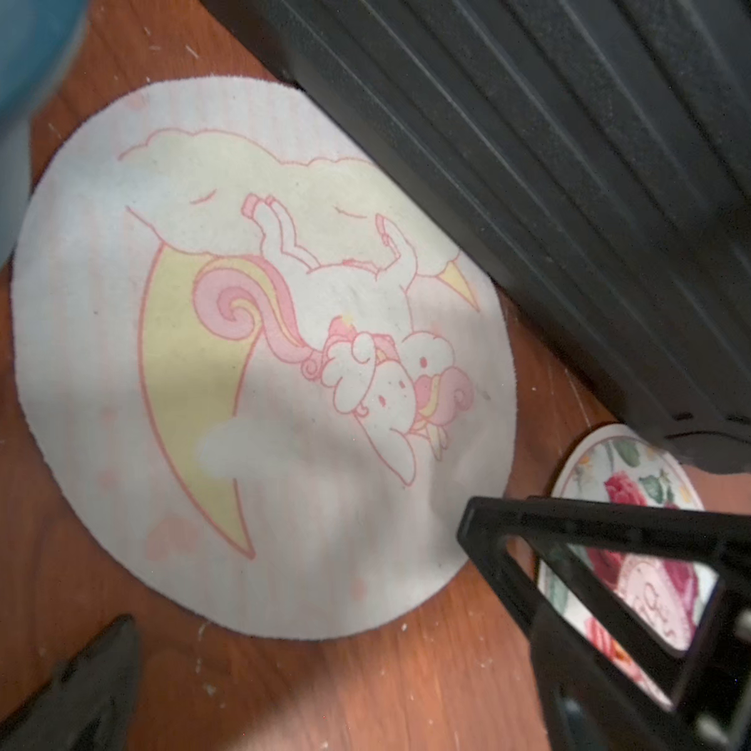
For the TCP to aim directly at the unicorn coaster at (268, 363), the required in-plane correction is 2.2 centimetres left and 3.5 centimetres up.
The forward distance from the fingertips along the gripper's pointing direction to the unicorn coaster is 5.7 centimetres.
